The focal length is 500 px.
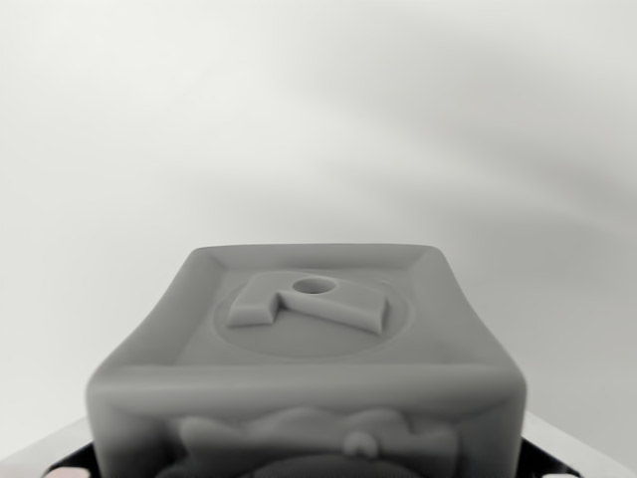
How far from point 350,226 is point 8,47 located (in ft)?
0.599

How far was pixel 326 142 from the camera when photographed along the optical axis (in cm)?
24.8

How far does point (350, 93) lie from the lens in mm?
242

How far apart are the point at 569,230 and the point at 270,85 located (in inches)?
6.61

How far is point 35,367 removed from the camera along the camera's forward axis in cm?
28.3

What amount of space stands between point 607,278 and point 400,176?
4.86 inches

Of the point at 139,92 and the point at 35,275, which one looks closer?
the point at 139,92

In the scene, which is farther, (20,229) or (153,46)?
(20,229)

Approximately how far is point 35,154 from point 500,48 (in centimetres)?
22.9

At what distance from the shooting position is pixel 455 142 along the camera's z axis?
24.8 cm

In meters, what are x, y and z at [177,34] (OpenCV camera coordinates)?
(-0.069, -0.095, 0.234)

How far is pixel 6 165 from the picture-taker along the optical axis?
252 mm

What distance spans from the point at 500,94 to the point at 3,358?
298mm

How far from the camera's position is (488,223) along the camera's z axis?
26.0cm

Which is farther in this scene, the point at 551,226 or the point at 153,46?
the point at 551,226

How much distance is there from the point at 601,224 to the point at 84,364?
28.7cm

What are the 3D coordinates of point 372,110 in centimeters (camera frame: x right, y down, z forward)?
(2.3, -6.3, 24.4)

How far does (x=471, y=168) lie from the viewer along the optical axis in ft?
0.826

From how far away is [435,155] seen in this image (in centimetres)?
25.0

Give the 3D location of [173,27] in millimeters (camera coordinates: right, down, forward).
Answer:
(-70, -98, 234)

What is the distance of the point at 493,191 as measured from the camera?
255 mm
